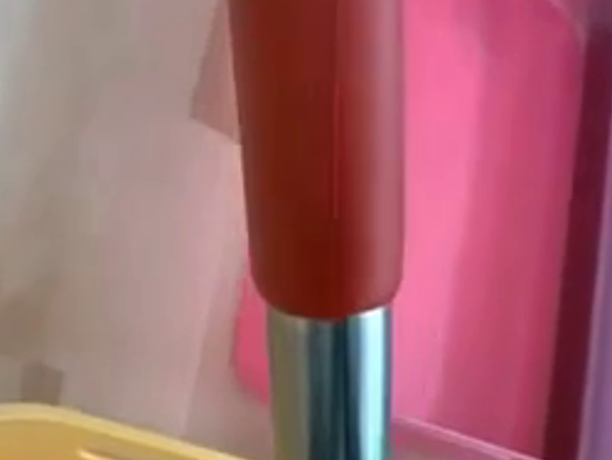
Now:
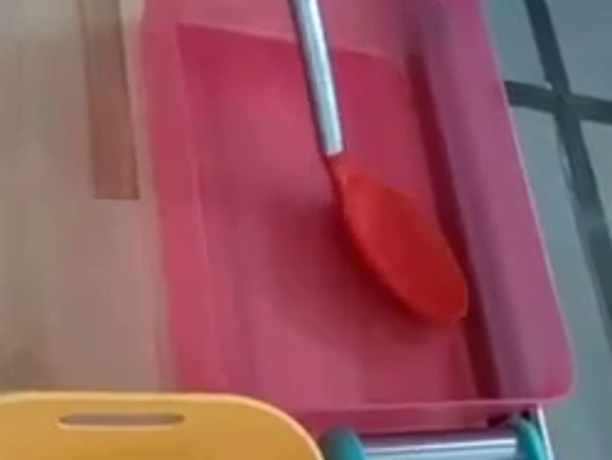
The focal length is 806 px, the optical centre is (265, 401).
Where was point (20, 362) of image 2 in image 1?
[15, 312]
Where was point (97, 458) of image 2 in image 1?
out of view
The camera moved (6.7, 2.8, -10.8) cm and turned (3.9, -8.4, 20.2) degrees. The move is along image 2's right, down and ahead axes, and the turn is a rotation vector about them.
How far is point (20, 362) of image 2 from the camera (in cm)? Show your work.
Same point in image 1: (15, 312)
Lens distortion: small
Without the rotation = (15, 312) rotated by (-3.9, 8.4, -20.2) degrees = (133, 436)
Disparity in x = 133 - 20 = 113 px
Pixels from centre = 133 - 265 = -132 px
Depth = (focal length * move right - pixels from centre * move ahead) / disparity = (806 * 6.7 - (-132) * (-10.8)) / 113 = (5400.2 - 1425.6) / 113 = 3974.6 / 113 = 35.2 cm
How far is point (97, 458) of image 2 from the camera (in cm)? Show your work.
Same point in image 1: out of view, so can't triangulate
Depth by eye ~ 33.7 cm
